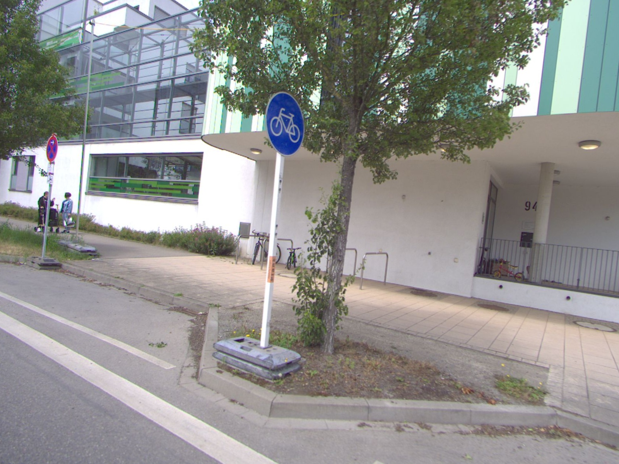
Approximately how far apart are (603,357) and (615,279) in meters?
7.16

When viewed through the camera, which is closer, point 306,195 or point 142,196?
point 306,195

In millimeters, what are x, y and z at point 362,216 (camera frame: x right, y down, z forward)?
(1688, -474, 11942)

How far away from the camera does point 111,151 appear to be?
20.5 m

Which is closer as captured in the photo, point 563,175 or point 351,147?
point 351,147

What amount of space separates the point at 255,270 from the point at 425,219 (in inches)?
202

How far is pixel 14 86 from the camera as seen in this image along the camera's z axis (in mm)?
9931

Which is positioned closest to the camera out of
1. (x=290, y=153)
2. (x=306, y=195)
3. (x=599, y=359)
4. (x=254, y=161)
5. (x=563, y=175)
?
(x=290, y=153)

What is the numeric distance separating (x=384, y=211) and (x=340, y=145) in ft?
22.3

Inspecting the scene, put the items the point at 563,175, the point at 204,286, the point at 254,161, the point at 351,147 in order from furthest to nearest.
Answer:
the point at 254,161 > the point at 563,175 > the point at 204,286 > the point at 351,147

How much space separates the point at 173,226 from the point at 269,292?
10.5 meters

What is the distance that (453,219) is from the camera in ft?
34.0

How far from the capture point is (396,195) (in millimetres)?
11332

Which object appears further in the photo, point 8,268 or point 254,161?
point 254,161

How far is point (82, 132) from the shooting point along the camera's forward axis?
12367 millimetres

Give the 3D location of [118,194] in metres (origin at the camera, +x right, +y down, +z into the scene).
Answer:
(-9.61, -1.82, 20.01)

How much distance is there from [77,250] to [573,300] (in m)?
12.4

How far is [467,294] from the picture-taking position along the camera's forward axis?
999cm

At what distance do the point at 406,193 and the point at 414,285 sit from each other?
2607mm

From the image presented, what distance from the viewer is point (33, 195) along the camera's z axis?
25.4 meters

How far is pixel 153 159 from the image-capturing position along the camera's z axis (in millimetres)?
20804

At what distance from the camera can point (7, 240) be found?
1078cm

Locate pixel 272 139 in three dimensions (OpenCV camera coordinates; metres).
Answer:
(-0.34, -0.85, 3.69)
